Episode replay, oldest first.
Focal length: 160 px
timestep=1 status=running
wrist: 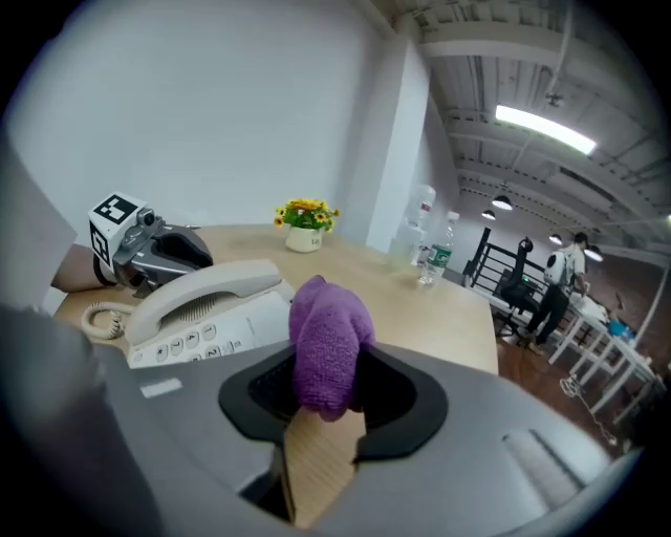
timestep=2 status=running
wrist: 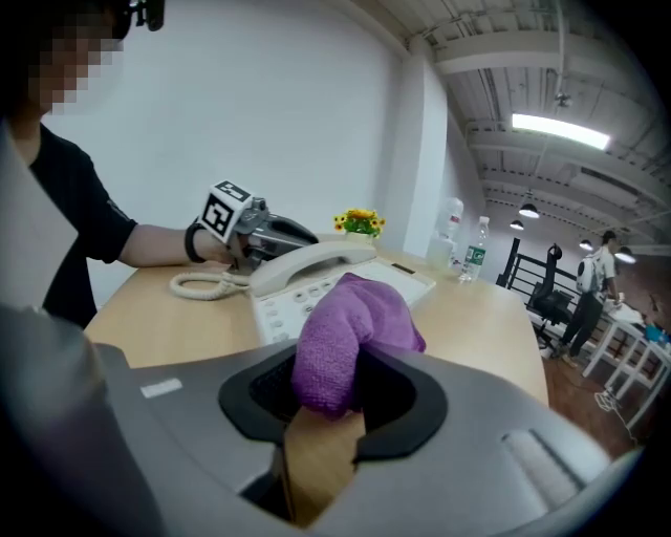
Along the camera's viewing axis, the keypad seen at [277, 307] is 16.4 cm out.
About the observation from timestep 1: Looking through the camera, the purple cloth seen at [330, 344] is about 8.0 cm away.
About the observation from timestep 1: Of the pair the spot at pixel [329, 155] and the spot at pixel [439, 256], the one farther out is the spot at pixel [329, 155].
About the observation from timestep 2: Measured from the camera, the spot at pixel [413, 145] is 95.0 cm away.
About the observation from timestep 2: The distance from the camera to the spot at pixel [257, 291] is 17.8 cm.
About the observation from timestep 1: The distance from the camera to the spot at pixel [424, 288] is 43.0 cm.
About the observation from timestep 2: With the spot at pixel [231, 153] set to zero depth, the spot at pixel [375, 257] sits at -31.5 cm.
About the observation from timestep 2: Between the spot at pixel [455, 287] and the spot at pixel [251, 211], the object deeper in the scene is the spot at pixel [455, 287].
